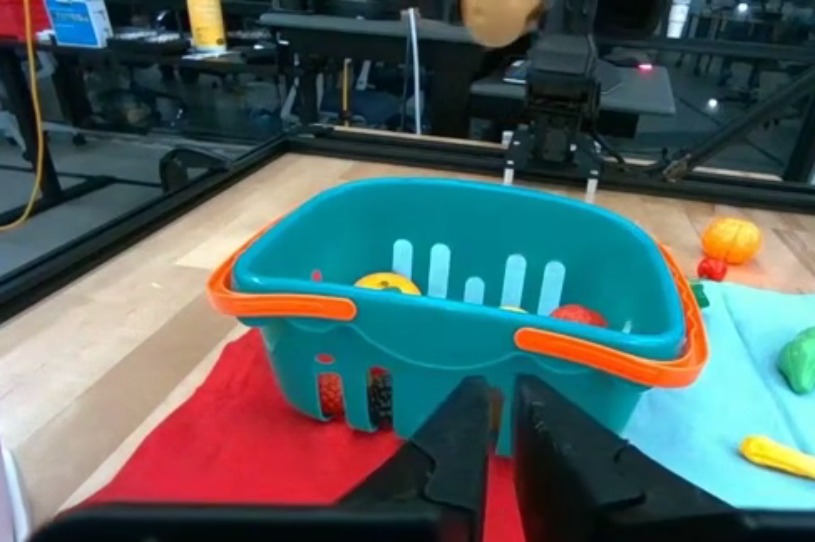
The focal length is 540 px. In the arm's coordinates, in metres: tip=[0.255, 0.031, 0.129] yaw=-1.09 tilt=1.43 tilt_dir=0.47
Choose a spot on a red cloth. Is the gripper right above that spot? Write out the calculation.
Red cloth: at (236, 450)
Spot straight below the gripper: below the picture
Offset right in the picture ≈ -0.111 m
Offset up in the picture ≈ 0.124 m
Picture right, in the arm's axes = (cos(yaw), sin(yaw)) = (cos(-1.09), sin(-1.09)) = (0.462, -0.887)
Picture up, in the arm's axes = (-sin(yaw), cos(yaw)) = (0.887, 0.462)
Move = offset right * picture right + offset up * picture up = -0.111 * (0.462, -0.887) + 0.124 * (0.887, 0.462) = (0.059, 0.156) m
Target = tip + move = (0.255, 0.031) + (0.059, 0.156) = (0.314, 0.187) m
Distance to move = sqrt(0.059^2 + 0.156^2) = 0.167 m
Lined up (within 0.02 m)? 0.167 >= 0.02, so no
